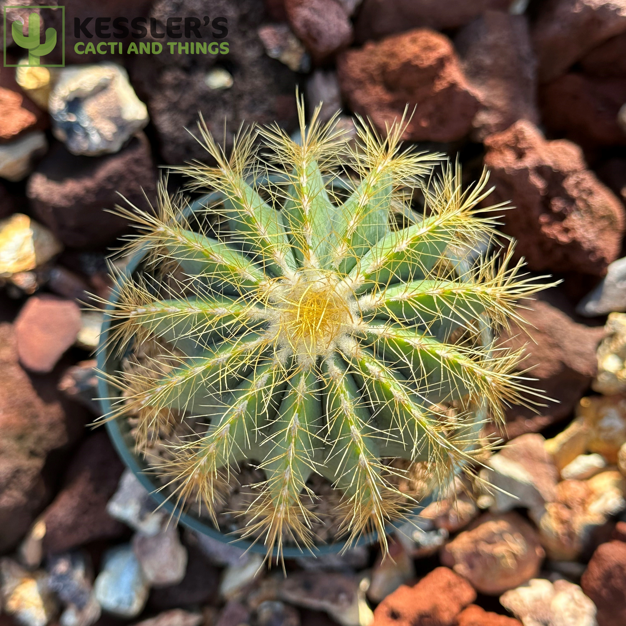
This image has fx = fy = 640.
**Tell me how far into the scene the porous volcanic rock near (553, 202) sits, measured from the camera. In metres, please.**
0.205

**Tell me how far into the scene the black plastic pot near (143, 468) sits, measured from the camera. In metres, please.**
0.195

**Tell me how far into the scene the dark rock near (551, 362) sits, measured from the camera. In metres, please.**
0.213

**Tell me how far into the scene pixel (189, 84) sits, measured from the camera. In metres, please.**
0.207

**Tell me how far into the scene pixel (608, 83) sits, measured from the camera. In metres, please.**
0.225

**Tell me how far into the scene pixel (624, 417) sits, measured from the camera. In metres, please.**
0.217

